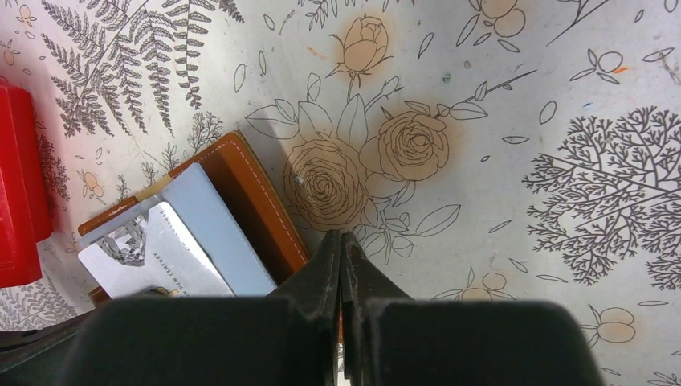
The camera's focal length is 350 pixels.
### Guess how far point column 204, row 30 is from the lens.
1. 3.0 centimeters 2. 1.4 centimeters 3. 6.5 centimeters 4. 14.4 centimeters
4

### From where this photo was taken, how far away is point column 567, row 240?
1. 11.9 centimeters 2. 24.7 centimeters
1

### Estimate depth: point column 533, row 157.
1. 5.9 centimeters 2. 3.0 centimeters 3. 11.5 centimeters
3

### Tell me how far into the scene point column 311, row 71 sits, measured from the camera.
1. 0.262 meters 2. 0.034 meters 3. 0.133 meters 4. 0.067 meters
3

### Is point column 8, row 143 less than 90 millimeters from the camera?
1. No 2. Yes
1

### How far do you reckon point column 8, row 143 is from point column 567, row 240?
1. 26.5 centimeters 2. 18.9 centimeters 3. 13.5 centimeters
1

